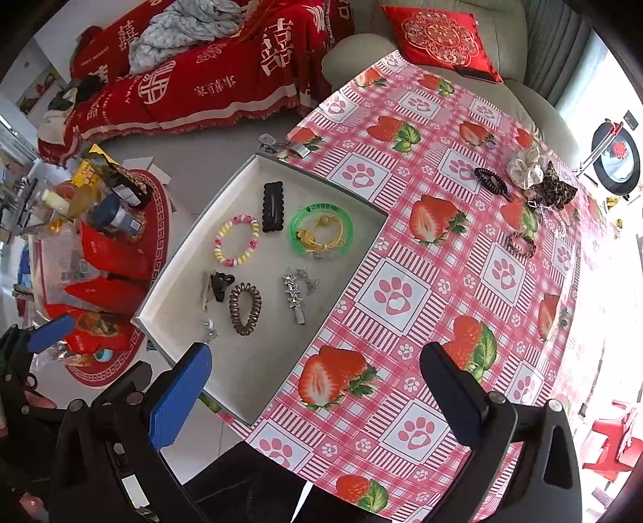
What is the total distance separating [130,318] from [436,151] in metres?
0.781

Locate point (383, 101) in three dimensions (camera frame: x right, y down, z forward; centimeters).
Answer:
(13.1, -33.1, 37.7)

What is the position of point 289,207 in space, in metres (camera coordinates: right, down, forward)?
(-0.033, -0.089, 0.320)

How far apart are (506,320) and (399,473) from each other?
0.804 feet

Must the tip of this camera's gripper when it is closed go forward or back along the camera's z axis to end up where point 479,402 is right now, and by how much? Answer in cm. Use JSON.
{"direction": "back", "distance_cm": 6.6}

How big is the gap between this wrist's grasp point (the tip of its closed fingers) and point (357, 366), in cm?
16.0

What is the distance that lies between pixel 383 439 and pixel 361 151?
15.70 inches

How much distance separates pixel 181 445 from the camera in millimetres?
741

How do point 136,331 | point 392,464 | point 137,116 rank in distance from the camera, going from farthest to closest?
1. point 137,116
2. point 136,331
3. point 392,464

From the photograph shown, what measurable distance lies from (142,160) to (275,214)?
1107 millimetres

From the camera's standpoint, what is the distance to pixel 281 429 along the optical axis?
25.3 cm

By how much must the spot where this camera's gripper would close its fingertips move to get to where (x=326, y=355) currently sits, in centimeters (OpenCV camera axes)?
(1.2, 5.6, 14.3)

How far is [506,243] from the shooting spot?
11.23 inches

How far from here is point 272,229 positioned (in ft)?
0.998

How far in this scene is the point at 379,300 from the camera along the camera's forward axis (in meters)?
0.283

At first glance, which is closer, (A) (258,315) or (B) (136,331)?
(A) (258,315)

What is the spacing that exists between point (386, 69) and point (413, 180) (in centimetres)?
33.4

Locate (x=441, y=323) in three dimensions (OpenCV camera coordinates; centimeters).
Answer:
(15.4, 5.9, 26.9)

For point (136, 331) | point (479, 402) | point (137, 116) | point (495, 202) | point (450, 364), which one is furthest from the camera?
point (137, 116)

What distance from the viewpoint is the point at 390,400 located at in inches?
9.92

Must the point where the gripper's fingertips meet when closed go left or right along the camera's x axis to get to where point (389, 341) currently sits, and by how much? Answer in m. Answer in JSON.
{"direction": "right", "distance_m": 0.084}

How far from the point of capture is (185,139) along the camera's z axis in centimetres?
110.0

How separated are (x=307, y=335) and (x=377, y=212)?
0.166m

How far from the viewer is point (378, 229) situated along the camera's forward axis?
29.7cm

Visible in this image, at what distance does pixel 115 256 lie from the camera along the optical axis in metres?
0.436

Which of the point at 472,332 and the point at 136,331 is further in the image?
the point at 136,331

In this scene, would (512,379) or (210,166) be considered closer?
(512,379)
